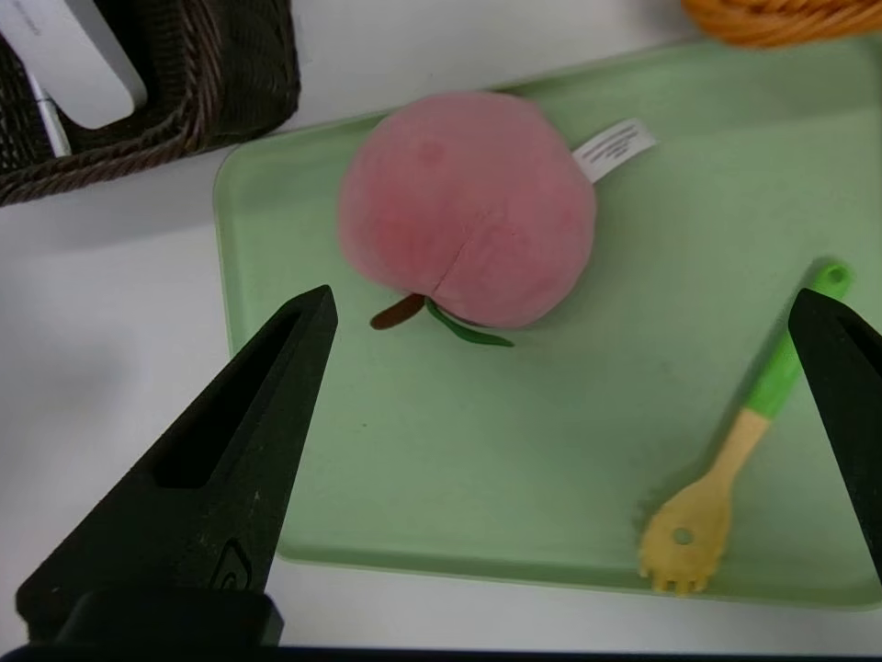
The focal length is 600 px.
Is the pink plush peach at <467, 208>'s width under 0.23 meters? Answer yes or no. yes
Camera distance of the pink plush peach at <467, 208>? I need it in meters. around 0.243 meters
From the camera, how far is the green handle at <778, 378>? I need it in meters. around 0.273 meters
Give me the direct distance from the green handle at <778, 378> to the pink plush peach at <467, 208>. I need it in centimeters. around 16.1 centimeters
